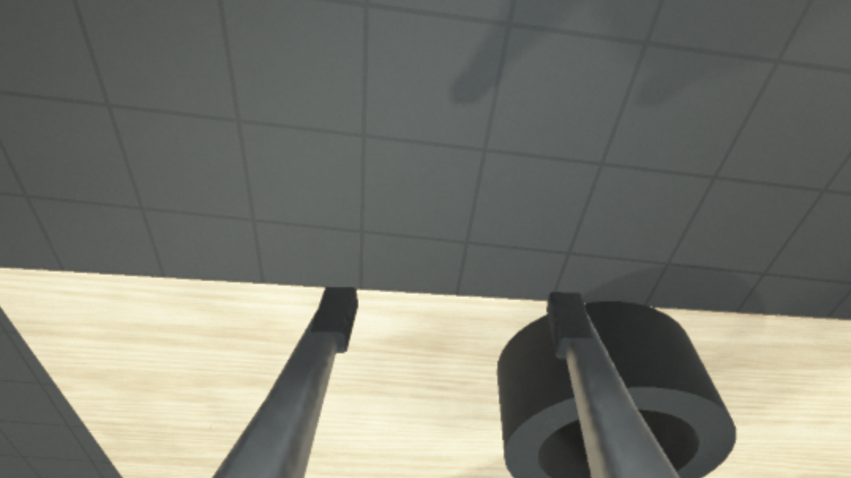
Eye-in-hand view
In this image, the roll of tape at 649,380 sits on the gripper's right.
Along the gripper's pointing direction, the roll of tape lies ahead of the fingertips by 2.2 centimetres.
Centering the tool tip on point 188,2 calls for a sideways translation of 8.9 centimetres left.
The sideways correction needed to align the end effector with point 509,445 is 2.7 centimetres right.
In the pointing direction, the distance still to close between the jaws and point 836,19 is 6.8 centimetres.
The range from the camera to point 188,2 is 14.8 centimetres.
